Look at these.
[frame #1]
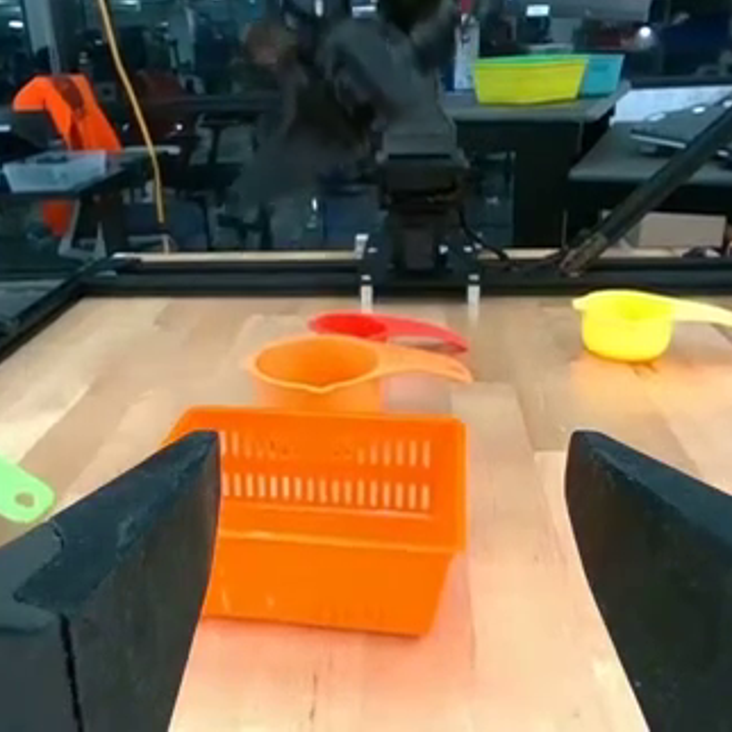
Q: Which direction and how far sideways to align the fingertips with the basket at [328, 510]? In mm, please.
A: 8 millimeters left
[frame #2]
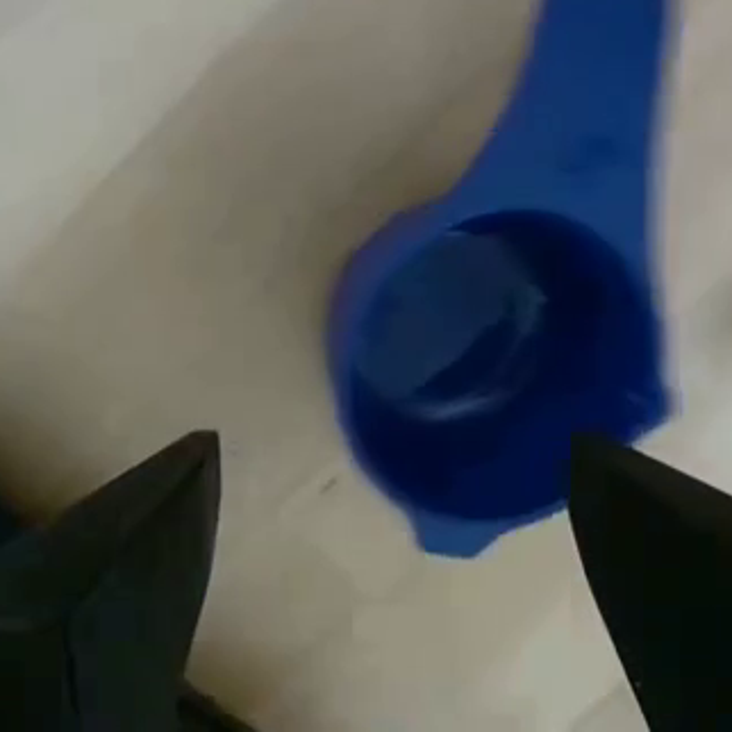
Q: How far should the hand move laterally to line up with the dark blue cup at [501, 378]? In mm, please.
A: 37 millimeters right
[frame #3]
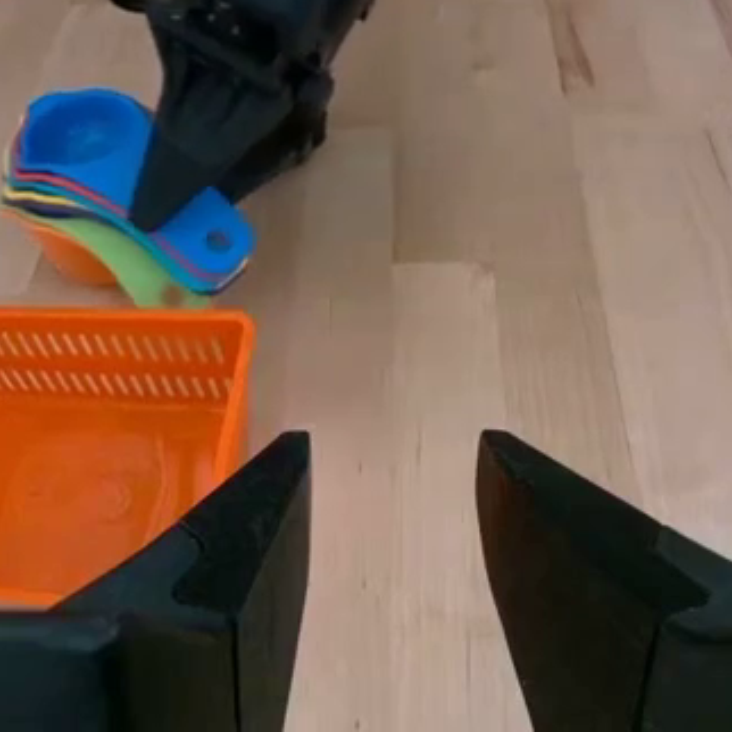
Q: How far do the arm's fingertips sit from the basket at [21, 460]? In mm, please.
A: 259 millimeters
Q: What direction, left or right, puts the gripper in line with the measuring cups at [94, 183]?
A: left
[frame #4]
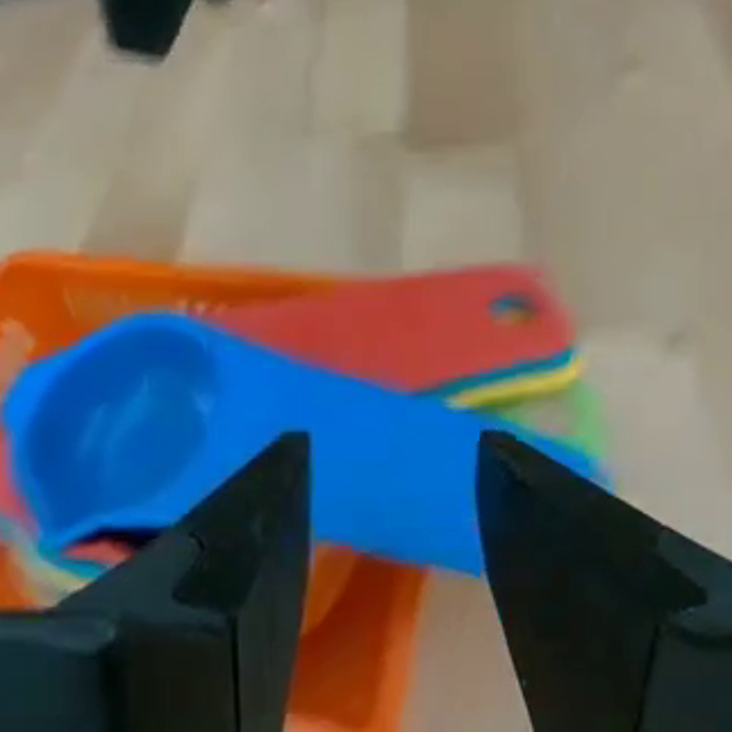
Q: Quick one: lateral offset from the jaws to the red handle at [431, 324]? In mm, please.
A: 14 millimeters right
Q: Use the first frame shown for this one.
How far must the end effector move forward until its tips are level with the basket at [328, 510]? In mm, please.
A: 253 millimeters
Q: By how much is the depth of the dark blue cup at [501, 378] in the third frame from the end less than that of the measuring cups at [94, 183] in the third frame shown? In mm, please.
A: 116 millimeters
